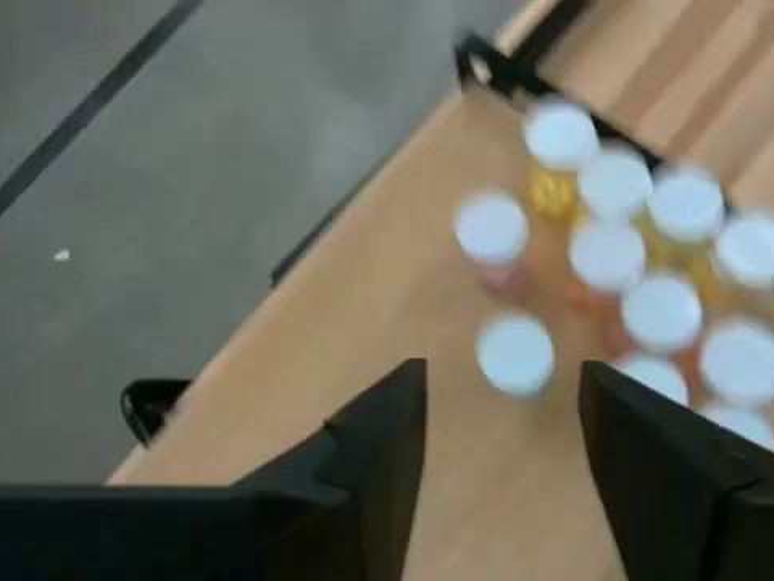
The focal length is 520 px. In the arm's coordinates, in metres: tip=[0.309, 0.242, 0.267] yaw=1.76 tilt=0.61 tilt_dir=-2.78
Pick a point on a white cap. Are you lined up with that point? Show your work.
White cap: pixel (513, 346)
Going straight down, the gripper lands at: (523, 407)
Gap right in the picture ≈ -0.002 m
Gap up in the picture ≈ 0.019 m
Picture right, in the arm's axes = (cos(yaw), sin(yaw)) = (cos(1.76), sin(1.76)) = (-0.188, 0.982)
Picture up, in the arm's axes = (-sin(yaw), cos(yaw)) = (-0.982, -0.188)
Move = gap right × picture right + gap up × picture up = -0.002 × (-0.188, 0.982) + 0.019 × (-0.982, -0.188) = (-0.018, -0.006) m
Target = tip + move = (0.309, 0.242) + (-0.018, -0.006) = (0.291, 0.236) m
Distance to move = √((-0.018)² + (-0.006)²) = 0.019 m
Lined up (within 0.02 m)? 0.019 < 0.02, so yes
